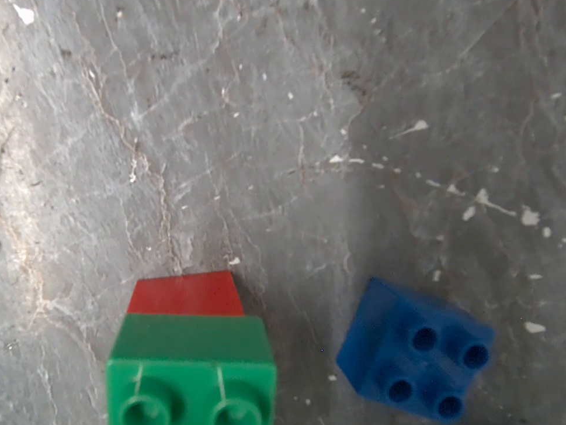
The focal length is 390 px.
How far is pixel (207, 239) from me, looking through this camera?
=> approximately 12.7 cm
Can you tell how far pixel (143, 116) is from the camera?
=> approximately 11.7 cm
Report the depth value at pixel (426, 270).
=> approximately 14.6 cm
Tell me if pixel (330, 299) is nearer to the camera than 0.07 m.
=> no
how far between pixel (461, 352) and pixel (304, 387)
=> approximately 5.0 cm
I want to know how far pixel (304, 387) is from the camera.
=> approximately 14.3 cm
